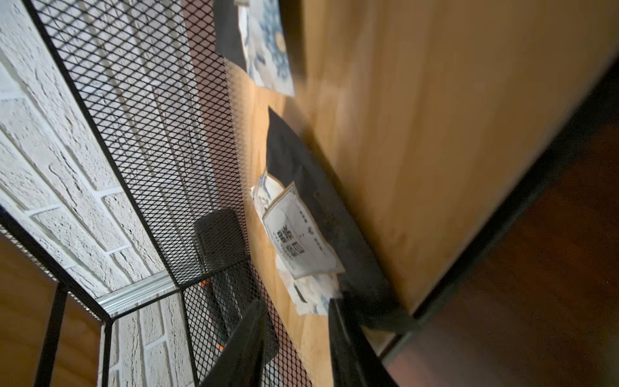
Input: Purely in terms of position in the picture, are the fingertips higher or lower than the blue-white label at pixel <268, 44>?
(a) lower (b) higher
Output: a
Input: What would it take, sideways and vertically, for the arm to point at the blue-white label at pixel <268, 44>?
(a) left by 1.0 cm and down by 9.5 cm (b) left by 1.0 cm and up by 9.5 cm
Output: b
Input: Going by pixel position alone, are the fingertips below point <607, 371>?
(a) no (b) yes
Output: a
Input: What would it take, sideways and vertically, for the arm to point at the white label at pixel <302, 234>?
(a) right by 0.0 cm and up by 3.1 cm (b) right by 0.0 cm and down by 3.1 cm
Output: a
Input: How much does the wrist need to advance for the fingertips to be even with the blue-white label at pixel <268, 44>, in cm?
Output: 1.3 cm
